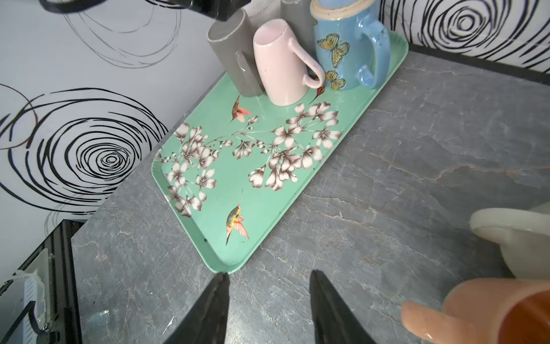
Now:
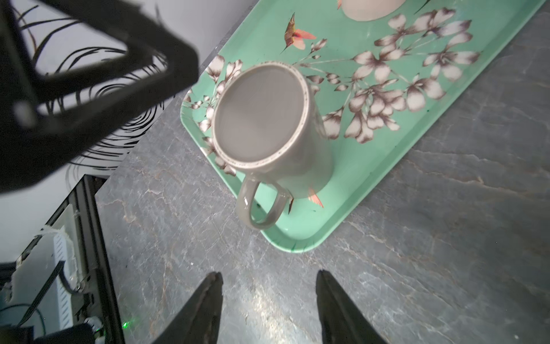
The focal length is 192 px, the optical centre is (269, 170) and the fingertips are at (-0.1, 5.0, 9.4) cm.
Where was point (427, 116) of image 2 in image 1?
[312, 172]
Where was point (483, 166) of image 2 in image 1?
[342, 206]
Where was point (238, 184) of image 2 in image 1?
[192, 224]
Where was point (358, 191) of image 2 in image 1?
[271, 225]
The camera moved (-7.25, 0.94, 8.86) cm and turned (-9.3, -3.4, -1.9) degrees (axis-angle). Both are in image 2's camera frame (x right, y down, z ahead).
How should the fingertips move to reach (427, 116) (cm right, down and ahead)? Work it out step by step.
Same point in image 1: (312, 172)
Lens distortion: small
With the camera's turn undone = (312, 172) rotated by (9.3, 3.4, 1.9) degrees = (325, 142)
Parallax in x = 325 − 427 = -102 px
Pixels from centre = 325 − 269 = 56 px
Depth = (focal length × move right − pixels from centre × move ahead) ÷ parallax = (192 × (-7.25) − 56 × 8.86) ÷ (-102) = (-1392 − 496.16) ÷ (-102) = -1888.16 ÷ (-102) = 18.5 cm
Right of the camera ≈ 15.3 cm
Down from the camera ≈ -4.9 cm
Offset = (right, down, depth) − fingertips = (15.3, -4.9, 18.5) − (-0.1, 5.0, 9.4) = (15.4, -9.9, 9.1) cm
If I closed now, would that point be between the fingertips? no
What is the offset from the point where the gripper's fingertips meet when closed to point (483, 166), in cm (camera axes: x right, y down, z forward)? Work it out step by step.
Same point in image 1: (342, 206)
Lens distortion: small
With the camera's turn undone = (342, 206) rotated by (9.3, 3.4, 1.9) degrees = (353, 177)
Parallax in x = 353 − 483 = -130 px
Pixels from centre = 353 − 269 = 84 px
Depth = (focal length × move right − pixels from centre × move ahead) ÷ parallax = (192 × (-7.25) − 84 × 8.86) ÷ (-130) = (-1392 − 744.24) ÷ (-130) = -2136.24 ÷ (-130) = 16.4 cm
Right of the camera = (x − centre x) × depth ÷ focal length = (483 − 269) × 16.4 ÷ 192 = 18.3 cm
Down from the camera = (y − centre y) × depth ÷ focal length = (166 − 170) × 16.4 ÷ 192 = -0.3 cm
Offset = (right, down, depth) − fingertips = (18.3, -0.3, 16.4) − (-0.1, 5.0, 9.4) = (18.4, -5.3, 7.0) cm
If I closed now, would that point be between the fingertips? no
